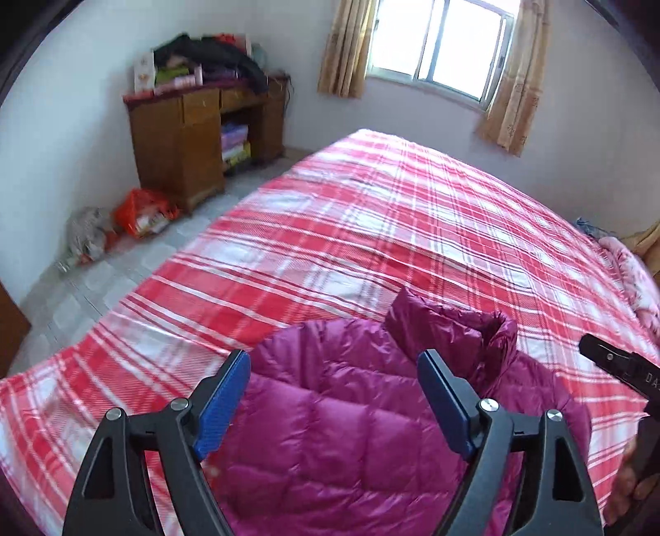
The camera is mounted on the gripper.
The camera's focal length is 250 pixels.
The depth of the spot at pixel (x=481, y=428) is 62 mm.
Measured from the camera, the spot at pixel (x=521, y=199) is 823 mm away.
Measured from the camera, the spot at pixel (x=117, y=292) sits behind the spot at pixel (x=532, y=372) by 628 mm.
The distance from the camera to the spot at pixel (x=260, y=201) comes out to 440 mm.
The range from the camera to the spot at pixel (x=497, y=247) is 469 mm.
